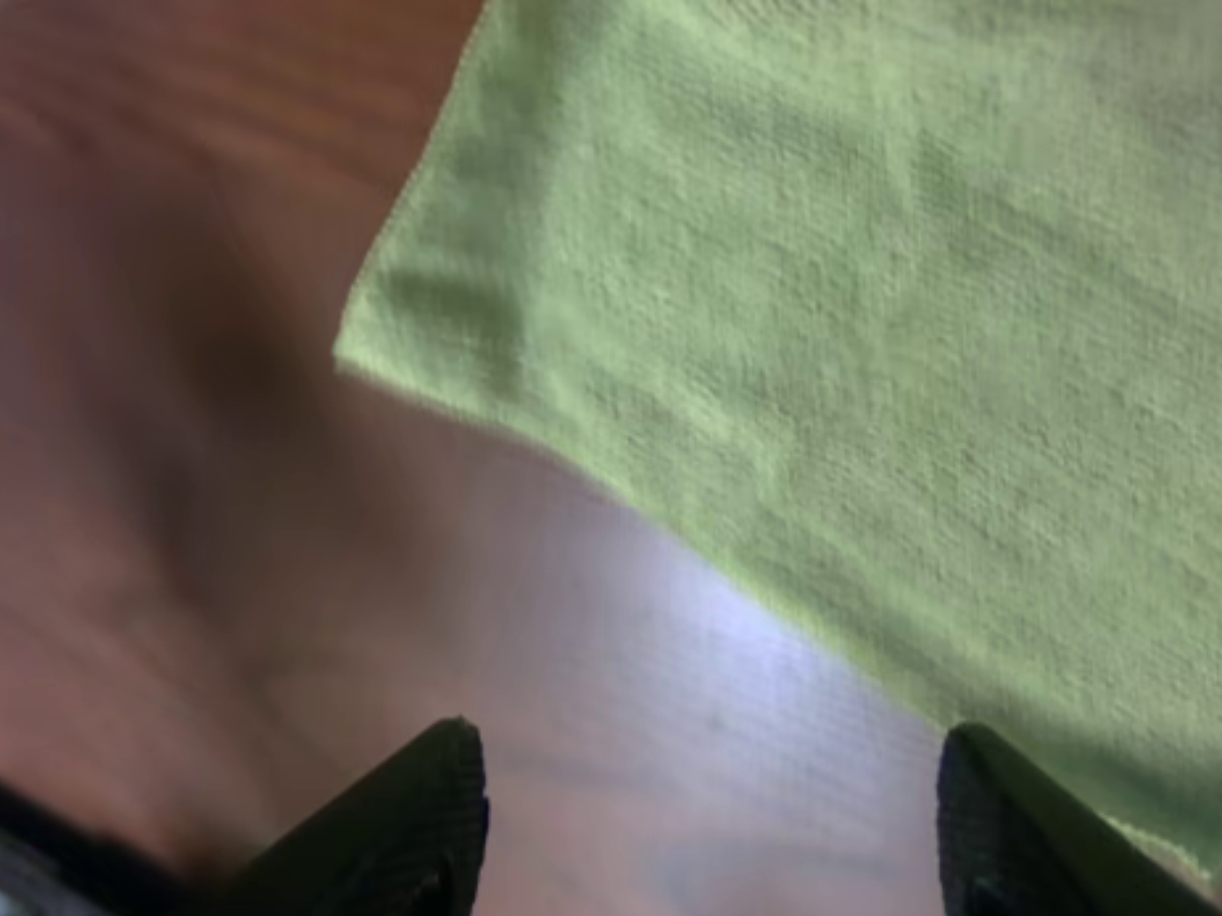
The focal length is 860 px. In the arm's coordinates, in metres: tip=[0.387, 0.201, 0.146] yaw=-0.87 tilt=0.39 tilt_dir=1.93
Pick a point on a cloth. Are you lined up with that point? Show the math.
Cloth: at (1014, 302)
Where the gripper would land: (916, 441)
Error right in the picture ≈ 0.022 m
Error up in the picture ≈ 0.039 m
Picture right, in the arm's axes = (cos(yaw), sin(yaw)) = (cos(-0.87), sin(-0.87)) = (0.645, -0.764)
Picture up, in the arm's axes = (-sin(yaw), cos(yaw)) = (0.764, 0.645)
Move = error right × picture right + error up × picture up = 0.022 × (0.645, -0.764) + 0.039 × (0.764, 0.645) = (0.044, 0.008) m
New position = tip + move = (0.387, 0.201) + (0.044, 0.008) = (0.431, 0.209) m
Length of the move = √(0.044² + 0.008²) = 0.045 m
Lined up (within 0.02 m)? 0.045 ≥ 0.02, so no
